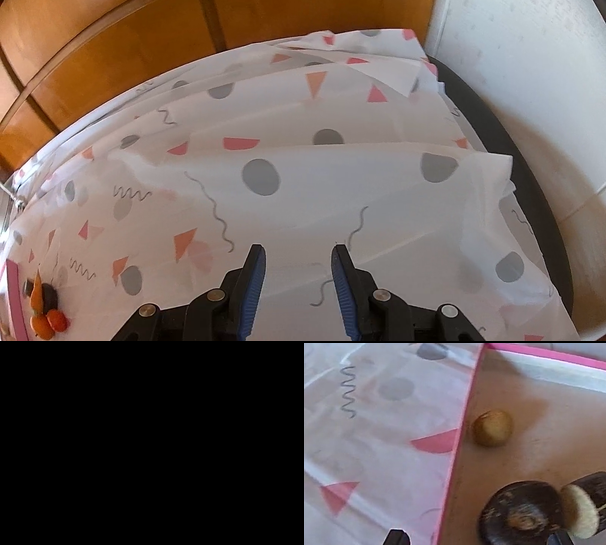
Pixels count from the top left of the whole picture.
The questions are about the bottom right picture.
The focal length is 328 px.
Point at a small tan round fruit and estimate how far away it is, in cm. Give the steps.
Pixel: (493, 427)
Endpoints: (471, 429), (513, 429)
Apparent size = 513 - 471 = 42 px
Physical size ≈ 2.9 cm
Distance = focal length × physical size / apparent size = 328 × 2.9 / 42 = 22.6 cm
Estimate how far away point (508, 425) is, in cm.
22.2
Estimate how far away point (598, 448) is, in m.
0.243
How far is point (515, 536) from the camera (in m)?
0.163
